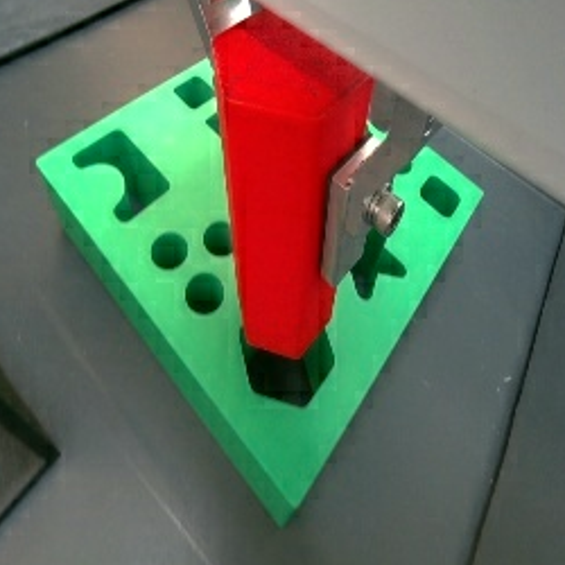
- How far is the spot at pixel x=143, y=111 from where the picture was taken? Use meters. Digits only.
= 0.26
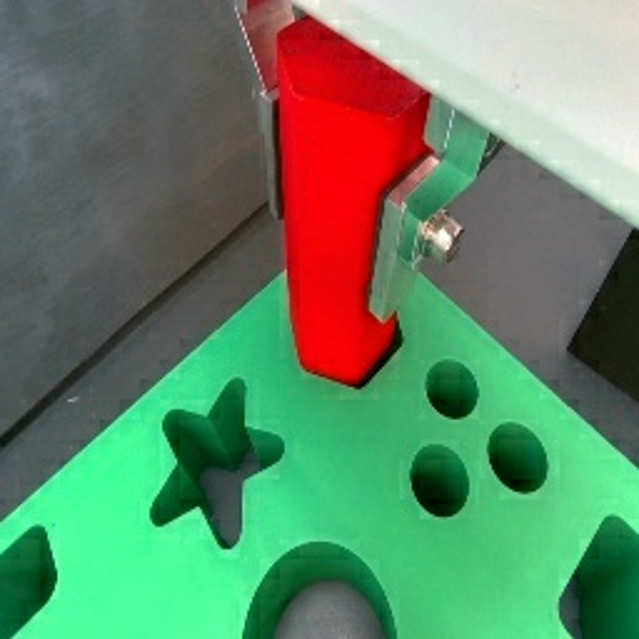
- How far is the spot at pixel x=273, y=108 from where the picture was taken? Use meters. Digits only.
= 0.13
